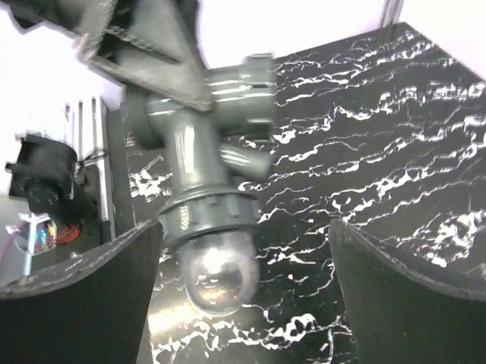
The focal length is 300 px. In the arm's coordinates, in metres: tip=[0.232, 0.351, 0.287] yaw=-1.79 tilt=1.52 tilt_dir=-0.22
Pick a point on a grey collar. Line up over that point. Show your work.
Grey collar: at (209, 216)
Spot straight below the gripper: (247, 251)
Gap right in the image ≈ -0.021 m
Gap up in the image ≈ 0.015 m
Image right, in the arm's axes = (cos(yaw), sin(yaw)) = (cos(-1.79), sin(-1.79)) = (-0.217, -0.976)
Image up, in the arm's axes = (-sin(yaw), cos(yaw)) = (0.976, -0.217)
Move = gap right × image right + gap up × image up = -0.021 × (-0.217, -0.976) + 0.015 × (0.976, -0.217) = (0.019, 0.017) m
Target = tip + move = (0.232, 0.351) + (0.019, 0.017) = (0.251, 0.368) m
Length of the move = √(0.019² + 0.017²) = 0.025 m
Lined up before moving (within 0.02 m)? 0.025 ≥ 0.02, so no
